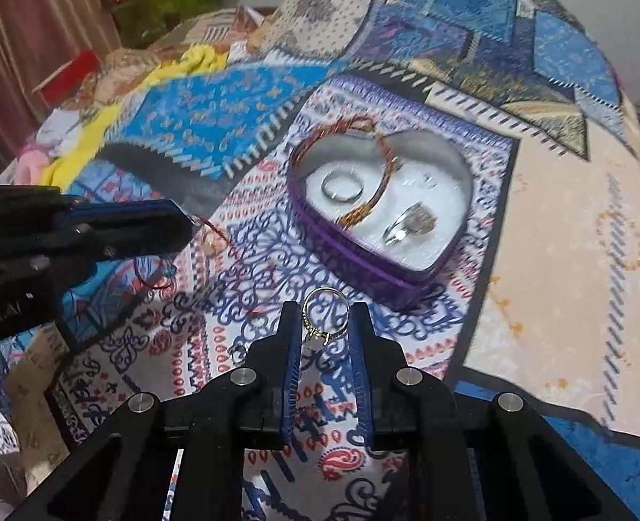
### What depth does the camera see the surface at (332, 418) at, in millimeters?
125 millimeters.

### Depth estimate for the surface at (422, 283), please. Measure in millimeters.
138 millimeters.

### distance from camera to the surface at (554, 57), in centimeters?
42.8 centimeters.

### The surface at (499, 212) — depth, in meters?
0.187 meters.

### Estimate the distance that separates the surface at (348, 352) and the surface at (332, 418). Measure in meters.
0.032 meters.

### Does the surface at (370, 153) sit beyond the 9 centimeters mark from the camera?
Yes.

